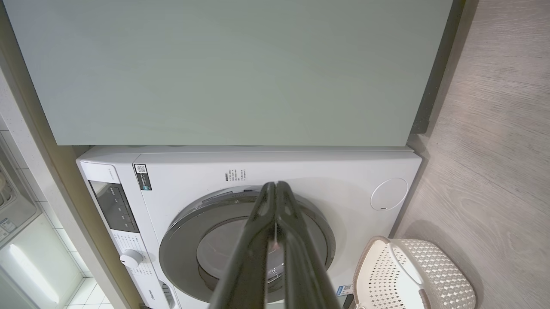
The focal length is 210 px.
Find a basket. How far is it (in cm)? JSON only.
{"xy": [428, 281], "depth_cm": 43.4}
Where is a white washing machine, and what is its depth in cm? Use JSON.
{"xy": [174, 192], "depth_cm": 50.9}
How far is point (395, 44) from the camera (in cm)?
43.2
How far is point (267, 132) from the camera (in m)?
0.484
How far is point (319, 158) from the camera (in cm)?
52.7
